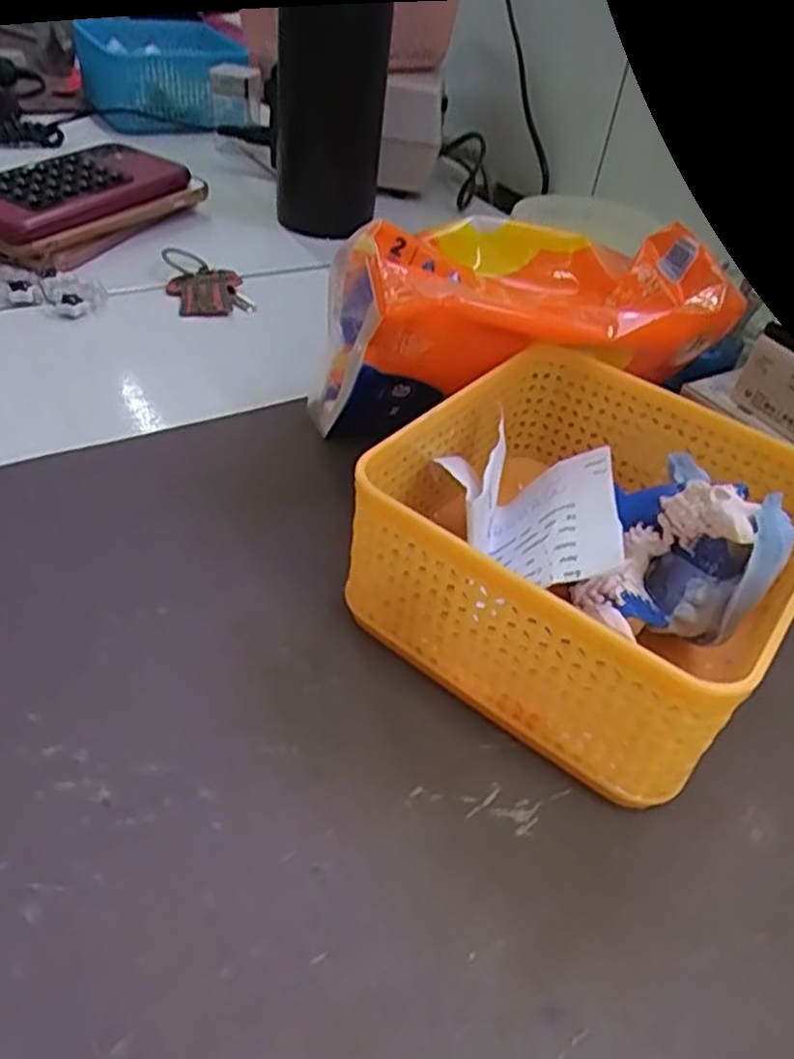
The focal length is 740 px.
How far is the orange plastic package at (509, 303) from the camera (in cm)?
32.3
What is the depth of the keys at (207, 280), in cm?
45.3
